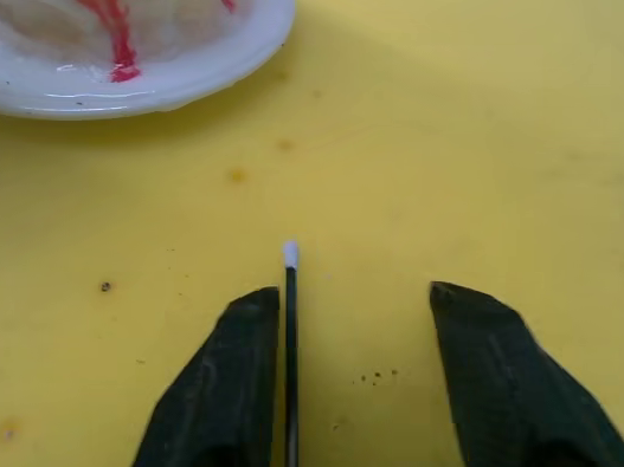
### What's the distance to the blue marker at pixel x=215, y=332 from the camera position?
not in this picture

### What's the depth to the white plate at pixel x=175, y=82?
approximately 131 mm

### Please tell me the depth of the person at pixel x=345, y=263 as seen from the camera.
no person in this image

